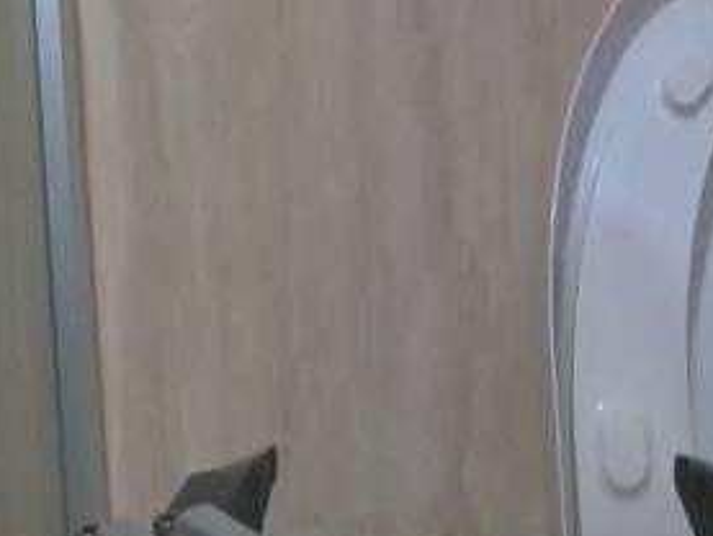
(1) Does point (346, 372) or point (608, 233) sit farther from the camera?
Solution: Point (346, 372).
(2) What depth would a depth sensor at the camera report for point (212, 351)?
Solution: About 0.889 m.
(3) Quick one: point (637, 145) or point (263, 3), which is farther out from the camera?
Solution: Point (263, 3).
(4) depth from camera for point (258, 16)
Solution: About 0.873 m.
(5) How far from the camera would you say point (420, 493) is?
Solution: About 0.880 m.
